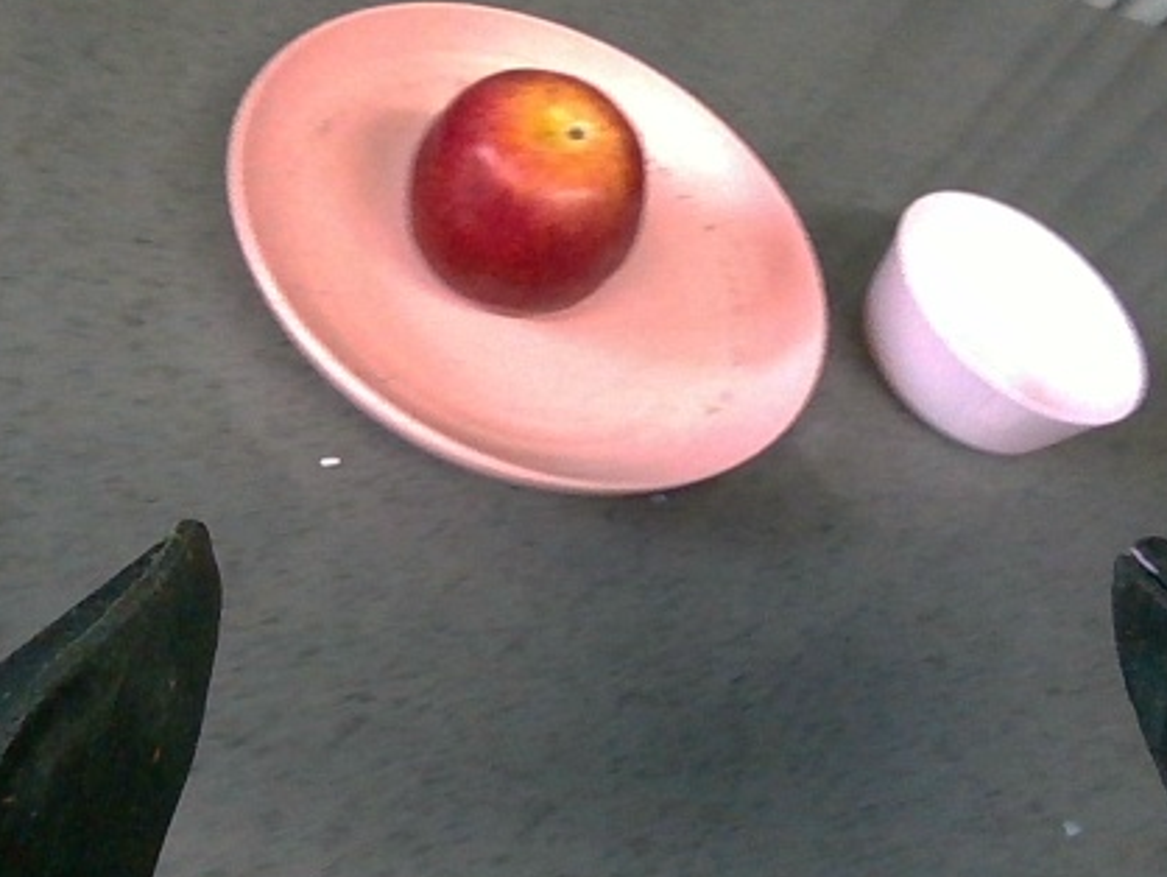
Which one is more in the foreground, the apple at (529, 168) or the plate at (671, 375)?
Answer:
The apple
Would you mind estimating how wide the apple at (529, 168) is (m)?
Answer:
Approx. 0.074 metres
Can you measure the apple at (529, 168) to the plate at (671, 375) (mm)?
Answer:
Approx. 99 millimetres
